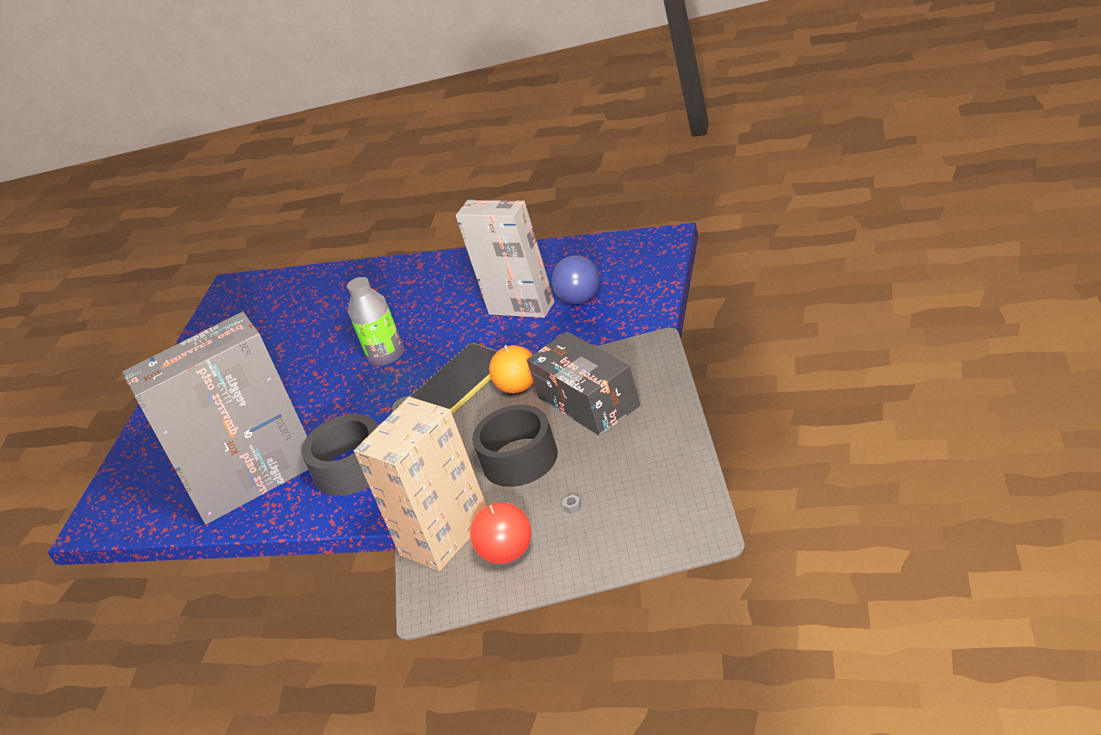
**Question:** Relative to the camera, is the spot at column 554, row 612 farther off than the box at column 583, row 382?
**Answer:** Yes.

**Question:** Compared with the spot at column 108, row 164, is the spot at column 360, row 488 farther from the camera?
**Answer:** No.

**Question:** Tell me the distance between the camera and the phone at column 458, row 379.
**Answer:** Somewhere near 185 centimeters.

**Question:** Is the spot at column 1003, row 517 nearer to the camera than the spot at column 490, row 240, or the other way round?
**Answer:** That would be the spot at column 490, row 240.

**Question:** How far does the spot at column 404, row 487 lie from the point of view of this shot?
**Answer:** Maybe 150 centimeters.

